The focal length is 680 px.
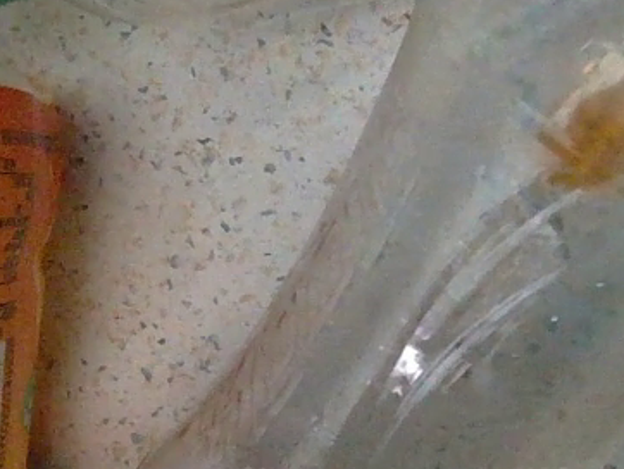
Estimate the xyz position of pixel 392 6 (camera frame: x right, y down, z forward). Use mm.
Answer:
(15, -43, 130)

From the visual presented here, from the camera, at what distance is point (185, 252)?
0.487ft

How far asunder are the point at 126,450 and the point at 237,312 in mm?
44

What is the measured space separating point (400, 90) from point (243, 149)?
0.120ft

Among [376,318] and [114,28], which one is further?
[114,28]

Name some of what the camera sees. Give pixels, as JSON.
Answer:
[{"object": "red-labelled bottle", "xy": [495, 337]}]

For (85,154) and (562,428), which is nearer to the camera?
(562,428)

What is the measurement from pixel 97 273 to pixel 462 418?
0.287 feet

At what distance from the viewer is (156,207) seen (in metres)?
0.150

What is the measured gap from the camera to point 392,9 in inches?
5.14

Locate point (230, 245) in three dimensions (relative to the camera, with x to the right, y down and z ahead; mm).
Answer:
(-17, 3, 145)

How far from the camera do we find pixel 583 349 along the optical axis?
0.383 ft

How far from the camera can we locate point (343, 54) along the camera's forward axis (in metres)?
0.134

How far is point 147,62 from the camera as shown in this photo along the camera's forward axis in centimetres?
14.8

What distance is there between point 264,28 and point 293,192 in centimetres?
3.3

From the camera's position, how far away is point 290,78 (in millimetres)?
138

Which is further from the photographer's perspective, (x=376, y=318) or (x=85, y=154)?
(x=85, y=154)

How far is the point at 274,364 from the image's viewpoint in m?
0.135
